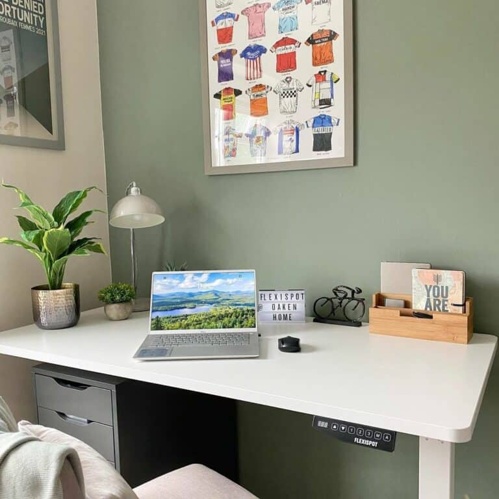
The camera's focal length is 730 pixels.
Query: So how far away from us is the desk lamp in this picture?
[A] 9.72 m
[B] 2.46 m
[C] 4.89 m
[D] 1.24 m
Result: B
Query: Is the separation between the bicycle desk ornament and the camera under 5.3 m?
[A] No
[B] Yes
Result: B
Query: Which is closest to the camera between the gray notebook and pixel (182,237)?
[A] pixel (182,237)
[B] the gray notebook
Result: B
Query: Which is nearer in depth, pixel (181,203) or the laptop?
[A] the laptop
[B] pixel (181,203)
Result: A
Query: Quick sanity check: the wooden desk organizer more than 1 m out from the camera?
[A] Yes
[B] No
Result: A
